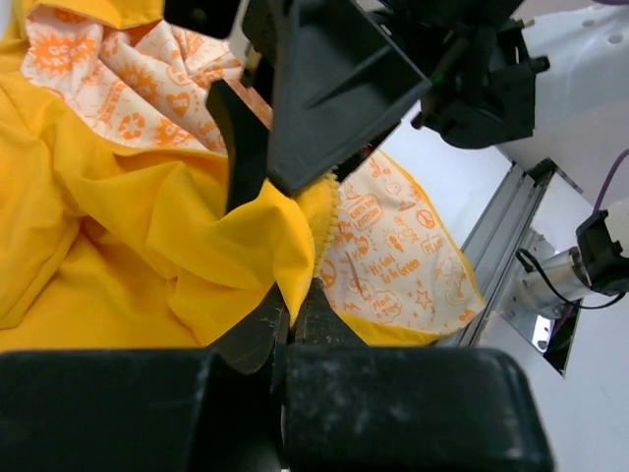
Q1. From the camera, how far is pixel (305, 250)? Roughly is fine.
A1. 5 inches.

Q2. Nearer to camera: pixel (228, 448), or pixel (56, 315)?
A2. Pixel (228, 448).

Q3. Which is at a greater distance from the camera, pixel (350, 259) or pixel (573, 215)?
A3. Pixel (573, 215).

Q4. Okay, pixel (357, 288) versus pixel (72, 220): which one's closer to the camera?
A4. Pixel (72, 220).

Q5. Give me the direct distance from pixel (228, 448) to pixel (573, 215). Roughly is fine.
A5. 32 inches.

